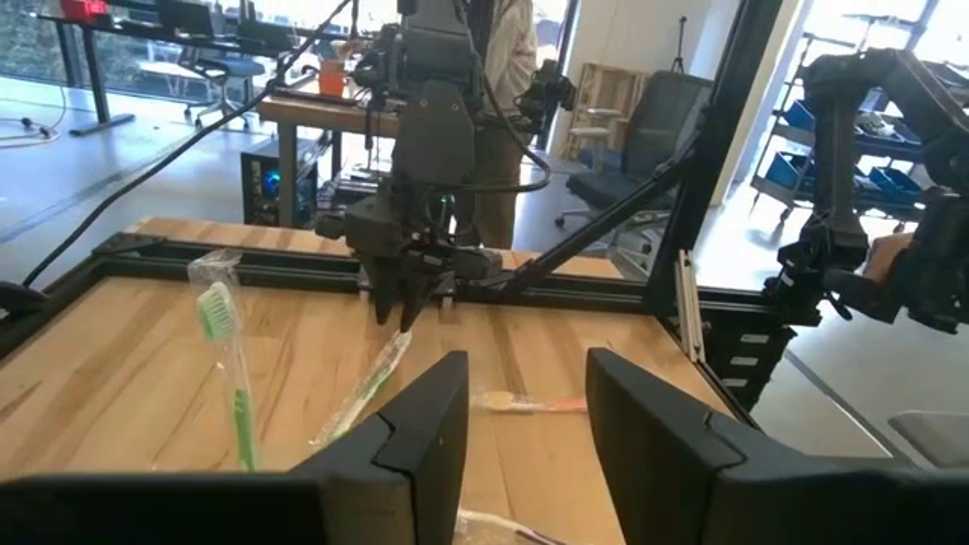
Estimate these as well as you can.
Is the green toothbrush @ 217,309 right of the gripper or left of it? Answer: Left.
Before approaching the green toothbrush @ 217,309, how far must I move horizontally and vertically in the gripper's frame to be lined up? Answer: Left 148 millimeters; down 44 millimeters.
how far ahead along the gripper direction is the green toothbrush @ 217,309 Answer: 129 millimeters.
